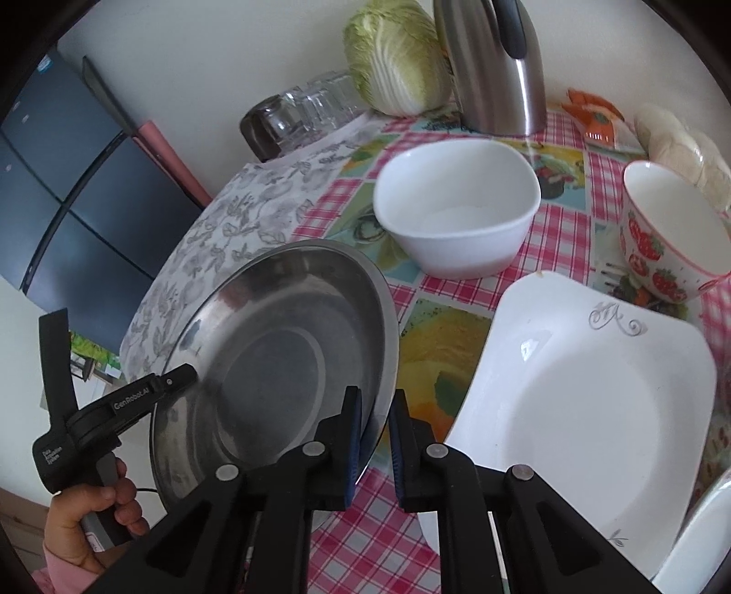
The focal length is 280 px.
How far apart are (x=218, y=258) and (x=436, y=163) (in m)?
0.31

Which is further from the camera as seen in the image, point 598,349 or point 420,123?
point 420,123

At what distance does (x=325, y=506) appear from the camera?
0.06m

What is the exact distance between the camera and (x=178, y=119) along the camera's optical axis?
716 mm

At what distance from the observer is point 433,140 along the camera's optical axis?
30.0 centimetres

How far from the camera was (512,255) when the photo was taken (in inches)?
6.69

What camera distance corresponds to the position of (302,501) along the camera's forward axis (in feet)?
0.18

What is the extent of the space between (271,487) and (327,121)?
500mm

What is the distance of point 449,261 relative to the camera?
0.549 feet

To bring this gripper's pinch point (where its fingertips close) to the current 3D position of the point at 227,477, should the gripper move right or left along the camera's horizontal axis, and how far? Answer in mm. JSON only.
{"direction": "left", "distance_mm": 41}

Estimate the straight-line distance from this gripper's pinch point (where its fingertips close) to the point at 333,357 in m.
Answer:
0.05

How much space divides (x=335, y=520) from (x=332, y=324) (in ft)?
0.43

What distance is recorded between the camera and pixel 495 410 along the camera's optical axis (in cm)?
13.6

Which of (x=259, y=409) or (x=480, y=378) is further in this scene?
(x=259, y=409)

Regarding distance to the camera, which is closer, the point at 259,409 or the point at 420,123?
the point at 259,409

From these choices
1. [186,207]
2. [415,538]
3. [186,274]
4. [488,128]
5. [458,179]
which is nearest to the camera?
[415,538]

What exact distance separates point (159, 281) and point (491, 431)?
0.56 metres

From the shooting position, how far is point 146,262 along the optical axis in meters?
0.96

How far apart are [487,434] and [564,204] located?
207 mm

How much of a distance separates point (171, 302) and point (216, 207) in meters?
0.22

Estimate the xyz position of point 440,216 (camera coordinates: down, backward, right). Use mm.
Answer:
(-93, -230, 62)

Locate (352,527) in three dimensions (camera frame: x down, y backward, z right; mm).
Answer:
(129, -142, -11)

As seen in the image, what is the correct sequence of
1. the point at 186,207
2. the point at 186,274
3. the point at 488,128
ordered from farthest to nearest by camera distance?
the point at 186,207, the point at 186,274, the point at 488,128

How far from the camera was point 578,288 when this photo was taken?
0.13 metres

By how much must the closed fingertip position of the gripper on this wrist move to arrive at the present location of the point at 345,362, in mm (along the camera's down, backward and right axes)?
(-12, -40, -17)

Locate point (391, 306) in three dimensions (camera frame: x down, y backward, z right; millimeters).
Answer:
(-7, -134, 10)

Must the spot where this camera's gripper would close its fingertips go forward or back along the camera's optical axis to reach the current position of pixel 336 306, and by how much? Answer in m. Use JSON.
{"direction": "forward", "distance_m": 0.057}
